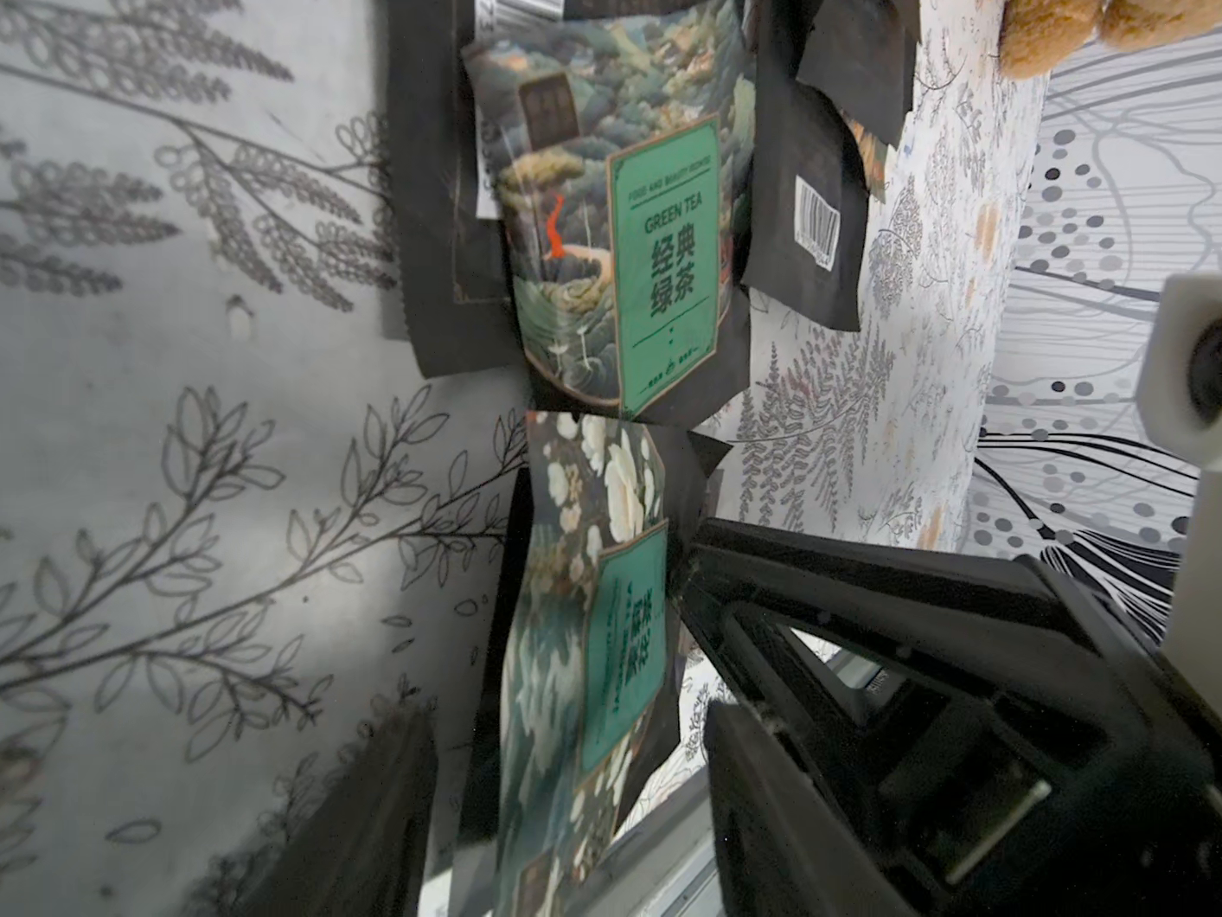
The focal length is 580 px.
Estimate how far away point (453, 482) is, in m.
0.096
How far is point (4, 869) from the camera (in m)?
0.061
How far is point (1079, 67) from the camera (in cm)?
54.5
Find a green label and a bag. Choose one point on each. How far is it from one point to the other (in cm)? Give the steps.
Green label: at (662, 176), depth ≈ 10.7 cm
Bag: at (616, 107), depth ≈ 9.7 cm
Difference in the image plane ≈ 1.2 cm
Depth difference = 10.7 - 9.7 = 1.0 cm
Distance = sqrt(difference in the image plane^2 + depth difference^2) = sqrt(1.2^2 + 1.0^2) = 1.6 cm
